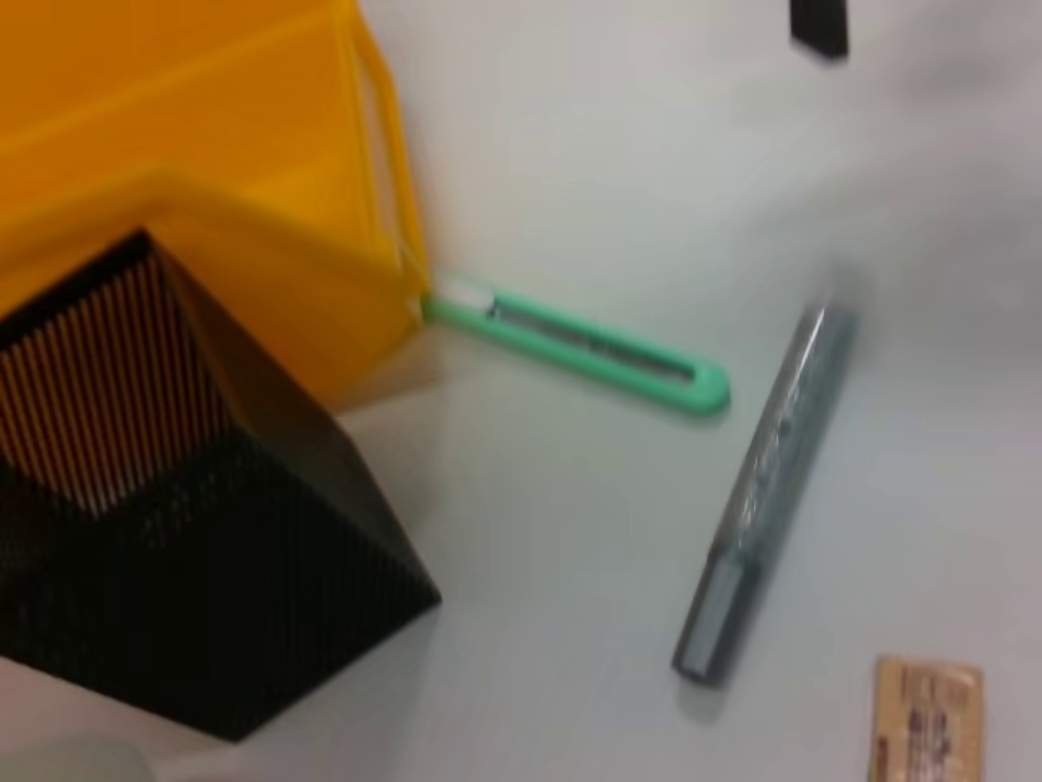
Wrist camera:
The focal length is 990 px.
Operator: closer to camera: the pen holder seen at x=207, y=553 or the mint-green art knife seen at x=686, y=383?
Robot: the pen holder
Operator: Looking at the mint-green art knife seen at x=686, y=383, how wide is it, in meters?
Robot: 0.016 meters
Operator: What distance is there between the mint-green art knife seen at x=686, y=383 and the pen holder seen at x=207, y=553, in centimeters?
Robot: 14.1 centimeters
